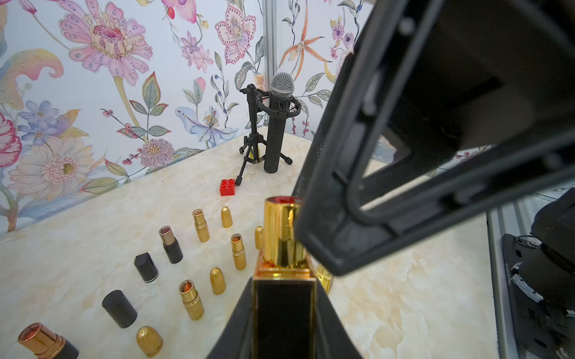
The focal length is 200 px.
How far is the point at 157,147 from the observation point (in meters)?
0.573

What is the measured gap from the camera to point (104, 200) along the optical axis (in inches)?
17.88

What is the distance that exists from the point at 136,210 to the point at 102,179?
161mm

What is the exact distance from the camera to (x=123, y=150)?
51.2 cm

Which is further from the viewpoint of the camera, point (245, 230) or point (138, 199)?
point (138, 199)

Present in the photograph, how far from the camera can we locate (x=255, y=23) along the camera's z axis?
696mm

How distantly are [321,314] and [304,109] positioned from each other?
2.514 feet

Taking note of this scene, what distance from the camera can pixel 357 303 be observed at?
0.280 metres

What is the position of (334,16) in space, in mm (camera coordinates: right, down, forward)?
(149, -444, 602)

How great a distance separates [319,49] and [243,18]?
0.865 ft

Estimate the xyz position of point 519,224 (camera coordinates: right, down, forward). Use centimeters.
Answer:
(47.0, 9.5, 40.4)

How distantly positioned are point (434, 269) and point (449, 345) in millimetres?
102

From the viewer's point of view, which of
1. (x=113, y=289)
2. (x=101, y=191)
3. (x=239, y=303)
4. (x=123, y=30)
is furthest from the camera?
(x=101, y=191)

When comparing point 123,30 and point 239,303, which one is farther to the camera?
point 123,30

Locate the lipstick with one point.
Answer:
(282,235)

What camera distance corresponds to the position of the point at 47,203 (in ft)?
1.424

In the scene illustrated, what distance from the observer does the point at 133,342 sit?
0.243 m

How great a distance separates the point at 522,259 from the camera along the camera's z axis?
323mm
